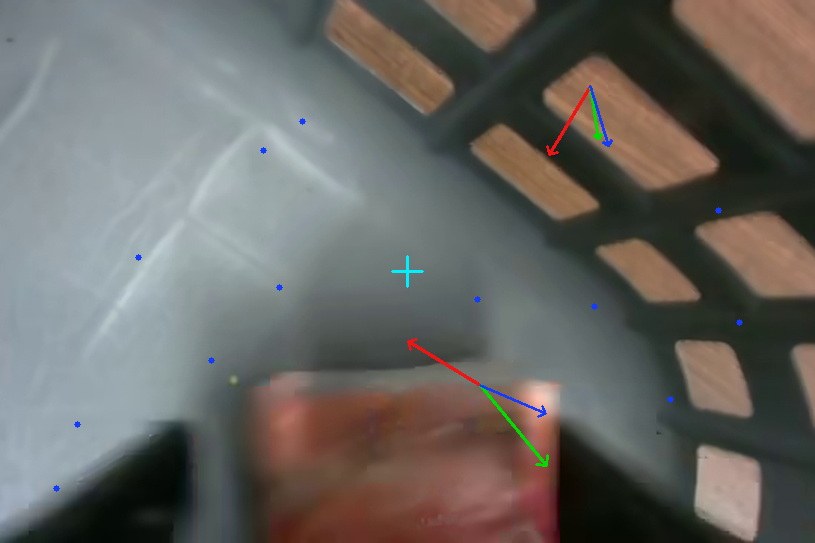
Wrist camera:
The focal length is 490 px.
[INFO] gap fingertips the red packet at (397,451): 2.4 cm
